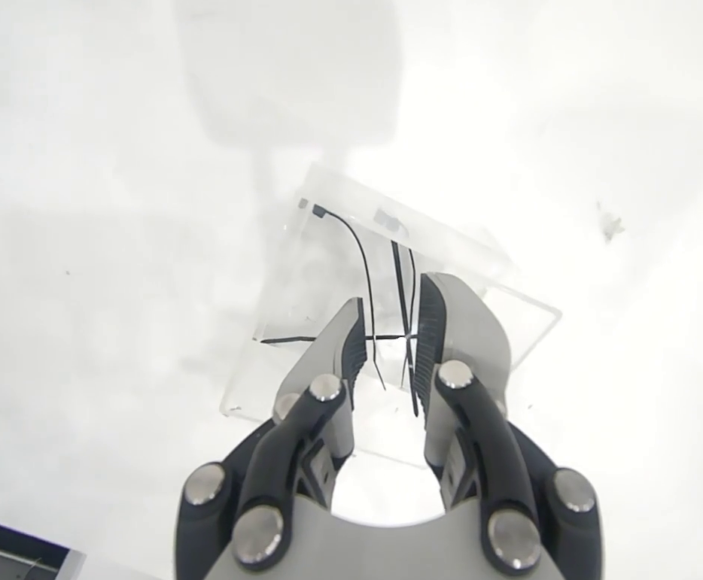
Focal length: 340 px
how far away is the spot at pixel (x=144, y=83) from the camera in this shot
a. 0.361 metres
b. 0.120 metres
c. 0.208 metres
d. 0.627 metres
b
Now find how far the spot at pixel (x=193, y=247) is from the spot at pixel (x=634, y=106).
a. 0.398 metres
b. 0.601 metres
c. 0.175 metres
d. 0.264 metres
c
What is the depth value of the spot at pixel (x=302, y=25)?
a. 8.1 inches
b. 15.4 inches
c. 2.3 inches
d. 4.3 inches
d
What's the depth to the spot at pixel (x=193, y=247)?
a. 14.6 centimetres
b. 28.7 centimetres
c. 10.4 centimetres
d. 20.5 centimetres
a
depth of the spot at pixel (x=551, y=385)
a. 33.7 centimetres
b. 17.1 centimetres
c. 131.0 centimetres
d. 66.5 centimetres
b
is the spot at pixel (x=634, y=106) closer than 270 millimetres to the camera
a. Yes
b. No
a
